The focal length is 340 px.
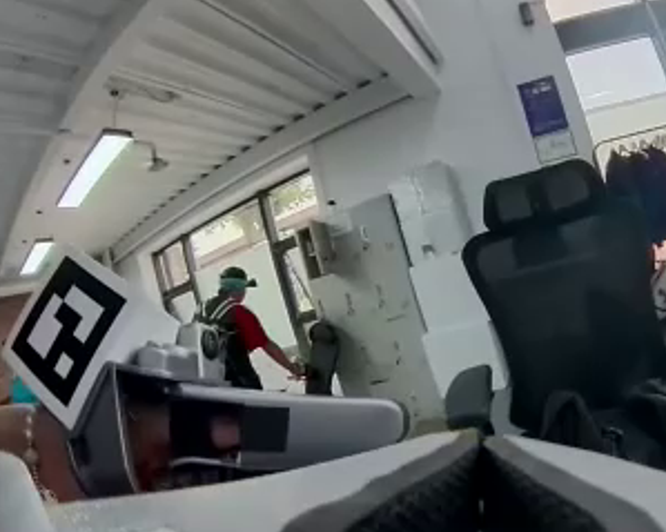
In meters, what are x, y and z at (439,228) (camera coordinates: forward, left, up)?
(2.290, -0.731, 0.272)

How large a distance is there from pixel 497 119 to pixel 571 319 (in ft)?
7.00

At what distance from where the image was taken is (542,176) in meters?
0.82

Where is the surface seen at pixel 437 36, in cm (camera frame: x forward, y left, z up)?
(251.9, -74.8, 200.2)

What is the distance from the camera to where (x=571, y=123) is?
6.391 ft

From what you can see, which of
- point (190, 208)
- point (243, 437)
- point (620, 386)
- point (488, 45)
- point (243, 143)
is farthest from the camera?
point (190, 208)

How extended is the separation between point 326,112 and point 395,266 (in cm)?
164.7

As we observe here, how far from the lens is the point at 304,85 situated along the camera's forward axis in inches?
108.75

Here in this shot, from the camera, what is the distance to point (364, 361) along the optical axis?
2.71 meters

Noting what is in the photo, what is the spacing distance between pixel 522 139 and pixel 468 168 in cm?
48.1

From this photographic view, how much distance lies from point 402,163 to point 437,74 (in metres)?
0.83

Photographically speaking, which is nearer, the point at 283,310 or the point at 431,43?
the point at 431,43

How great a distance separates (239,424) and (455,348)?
7.462 ft

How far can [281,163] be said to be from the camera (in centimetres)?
356.1

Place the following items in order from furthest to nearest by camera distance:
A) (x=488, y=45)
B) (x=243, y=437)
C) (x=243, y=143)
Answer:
(x=243, y=143) → (x=488, y=45) → (x=243, y=437)

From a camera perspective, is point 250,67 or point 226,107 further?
point 226,107

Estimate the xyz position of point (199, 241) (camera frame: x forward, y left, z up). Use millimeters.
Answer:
(4936, 1857, 329)

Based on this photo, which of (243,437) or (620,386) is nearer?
(243,437)

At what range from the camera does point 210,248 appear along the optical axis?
479.0 centimetres

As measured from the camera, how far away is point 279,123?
3326mm

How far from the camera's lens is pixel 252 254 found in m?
4.31

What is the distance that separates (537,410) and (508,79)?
2.53m

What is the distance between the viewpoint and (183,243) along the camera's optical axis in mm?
5154
